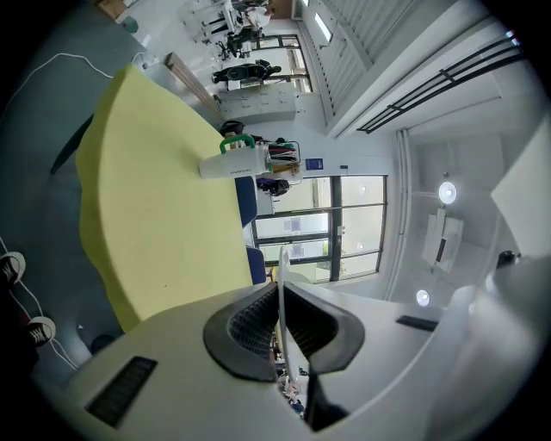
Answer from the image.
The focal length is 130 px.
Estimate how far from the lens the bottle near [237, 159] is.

The depth of the bottle near [237, 159] is 1.2 ft.

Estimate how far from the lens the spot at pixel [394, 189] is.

The depth of the spot at pixel [394, 189] is 10.5 ft.

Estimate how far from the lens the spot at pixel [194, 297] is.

The depth of the spot at pixel [194, 297] is 1.0 ft.

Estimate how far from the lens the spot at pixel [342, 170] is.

The depth of the spot at pixel [342, 170] is 10.4 ft.

